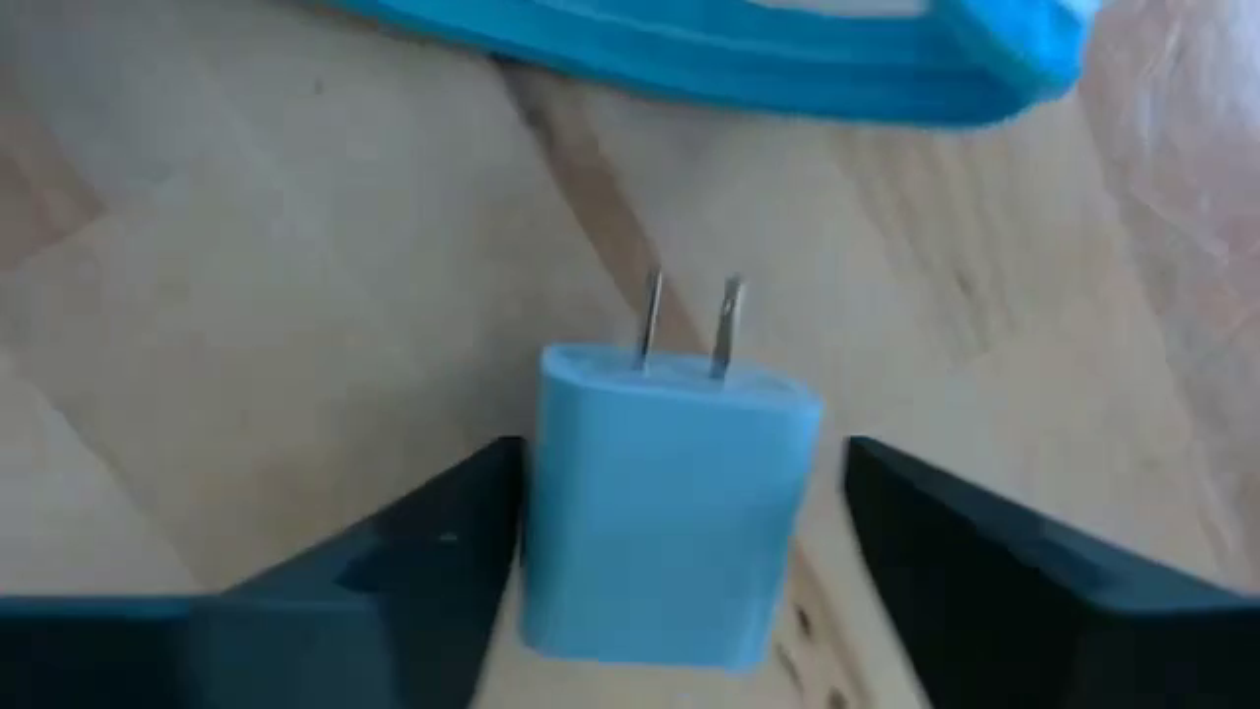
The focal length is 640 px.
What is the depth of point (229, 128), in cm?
9.6
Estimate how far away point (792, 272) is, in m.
0.11
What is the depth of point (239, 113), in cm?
9.6
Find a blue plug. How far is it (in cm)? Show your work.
Position in the image: (670, 501)
Endpoints: (534, 458), (807, 480)
Size in the image = sqrt((807 - 534)**2 + (480 - 458)**2) = 274 px
Real size ~ 3.7 cm
Distance from the camera = focal length * real size / size in the image = 640 * 3.7 / 274 = 8.6 cm
